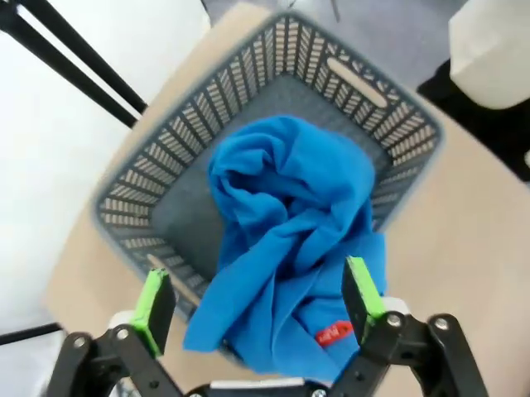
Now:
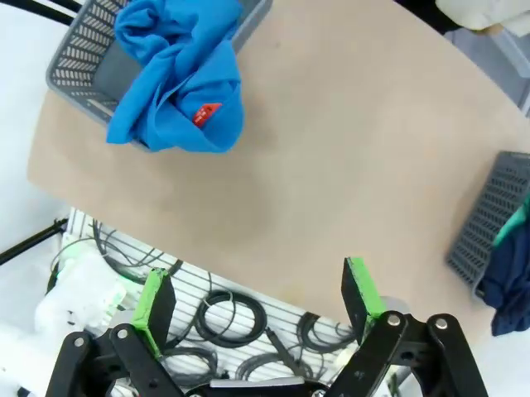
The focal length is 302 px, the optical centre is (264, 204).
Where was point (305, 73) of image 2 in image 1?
[422, 255]
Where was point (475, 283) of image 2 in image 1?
out of view
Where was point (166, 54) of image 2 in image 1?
[289, 232]
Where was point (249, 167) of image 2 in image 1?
hidden
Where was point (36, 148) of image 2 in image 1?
[61, 274]
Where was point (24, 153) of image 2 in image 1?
[44, 250]
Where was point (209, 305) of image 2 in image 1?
out of view
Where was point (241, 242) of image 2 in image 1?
out of view
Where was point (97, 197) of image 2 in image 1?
hidden
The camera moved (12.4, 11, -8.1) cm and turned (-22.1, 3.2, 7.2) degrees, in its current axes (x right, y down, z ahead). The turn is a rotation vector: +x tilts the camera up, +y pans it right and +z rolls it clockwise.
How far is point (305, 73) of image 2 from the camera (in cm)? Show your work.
In image 1: (422, 255)
Lens distortion: too large to triangulate
Depth: about 45.1 cm
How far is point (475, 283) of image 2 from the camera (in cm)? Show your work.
In image 1: out of view, so can't triangulate
Depth: about 42.9 cm
